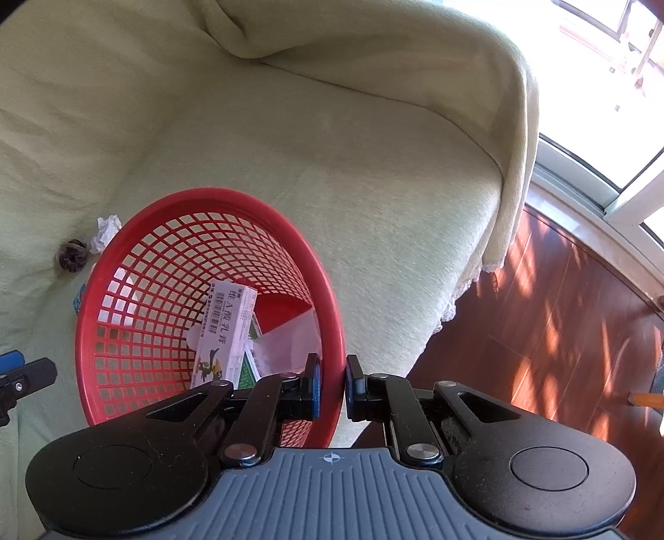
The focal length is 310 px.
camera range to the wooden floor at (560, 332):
66.0 centimeters
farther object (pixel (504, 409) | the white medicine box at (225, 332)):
The white medicine box at (225, 332)
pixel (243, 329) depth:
23.9 centimeters
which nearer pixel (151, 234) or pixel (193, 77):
Pixel (151, 234)
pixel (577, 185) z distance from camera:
71.1 centimeters
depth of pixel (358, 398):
9.7 centimeters
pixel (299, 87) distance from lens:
45.6 centimeters
